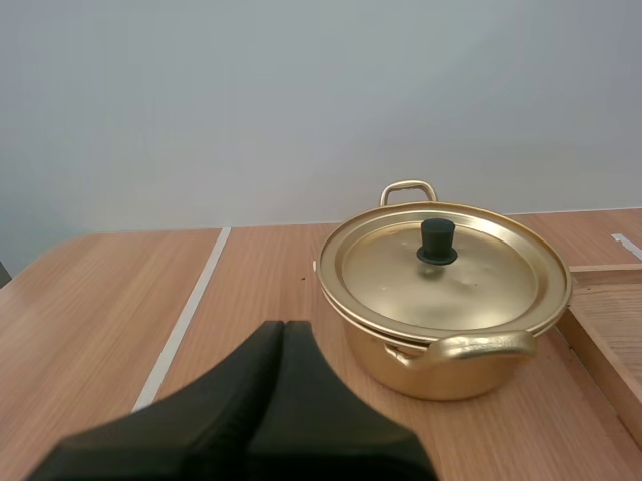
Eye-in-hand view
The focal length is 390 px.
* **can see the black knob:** YES.
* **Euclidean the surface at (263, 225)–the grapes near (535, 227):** No grapes in view.
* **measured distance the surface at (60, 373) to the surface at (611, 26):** 57.6 centimeters.
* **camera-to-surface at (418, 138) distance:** 43.5 centimeters.
